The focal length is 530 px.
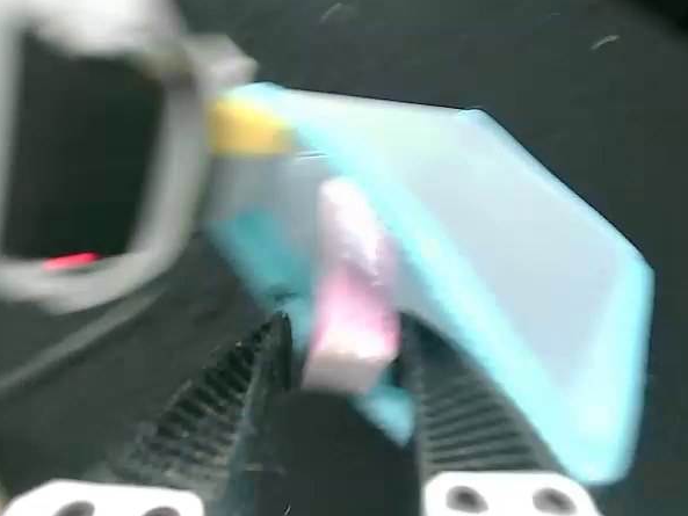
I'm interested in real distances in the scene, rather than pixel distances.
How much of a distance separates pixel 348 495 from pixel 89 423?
0.367 ft

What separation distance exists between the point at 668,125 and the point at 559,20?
115 mm

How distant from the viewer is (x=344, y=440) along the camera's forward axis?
230 mm

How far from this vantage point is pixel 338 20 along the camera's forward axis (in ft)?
1.20

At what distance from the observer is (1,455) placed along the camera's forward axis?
0.21 meters

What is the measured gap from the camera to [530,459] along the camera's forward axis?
8.6 cm

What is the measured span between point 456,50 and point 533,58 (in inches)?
2.17

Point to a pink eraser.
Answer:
[348, 286]

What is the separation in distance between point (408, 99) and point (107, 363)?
9.17 inches

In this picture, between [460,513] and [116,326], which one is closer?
[460,513]

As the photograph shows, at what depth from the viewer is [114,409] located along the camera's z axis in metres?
0.23

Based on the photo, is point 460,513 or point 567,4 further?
point 567,4

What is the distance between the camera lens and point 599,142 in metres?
0.34

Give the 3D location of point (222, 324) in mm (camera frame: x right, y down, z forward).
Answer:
(-57, 31, 248)

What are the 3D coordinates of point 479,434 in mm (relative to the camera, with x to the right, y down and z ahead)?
(23, 30, 92)

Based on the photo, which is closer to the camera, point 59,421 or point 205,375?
point 205,375

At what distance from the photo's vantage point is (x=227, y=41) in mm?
343

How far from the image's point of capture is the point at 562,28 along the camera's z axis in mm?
393
